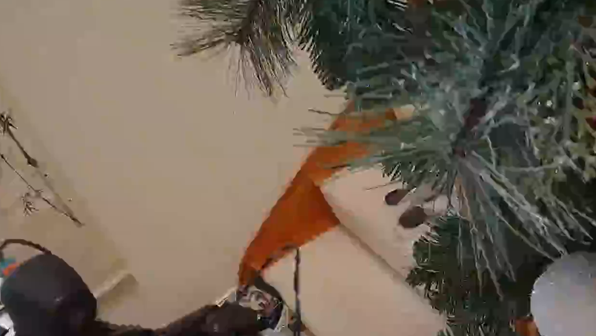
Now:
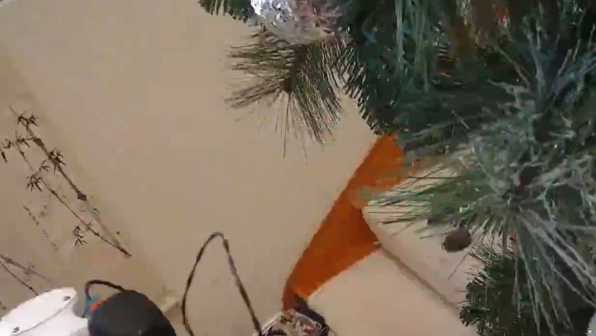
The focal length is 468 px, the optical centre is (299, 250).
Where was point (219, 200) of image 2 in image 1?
[175, 170]
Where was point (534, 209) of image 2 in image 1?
[478, 152]
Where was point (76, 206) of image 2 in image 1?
[25, 171]
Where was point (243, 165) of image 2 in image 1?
[201, 135]
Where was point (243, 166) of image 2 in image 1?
[201, 136]
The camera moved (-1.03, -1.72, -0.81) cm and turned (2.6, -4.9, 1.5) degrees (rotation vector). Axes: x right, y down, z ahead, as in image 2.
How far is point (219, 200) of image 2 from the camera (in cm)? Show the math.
Same point in image 1: (175, 170)
Lens distortion: small
Without the rotation = (175, 170) rotated by (-2.6, 4.9, -1.5) degrees = (216, 196)
Shift in y = 196 - 200 = -4 px, too small to triangulate
Depth ≈ 162.5 cm
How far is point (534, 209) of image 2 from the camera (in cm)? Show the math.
Same point in image 1: (478, 152)
Lens distortion: too large to triangulate
Depth ≈ 19.1 cm
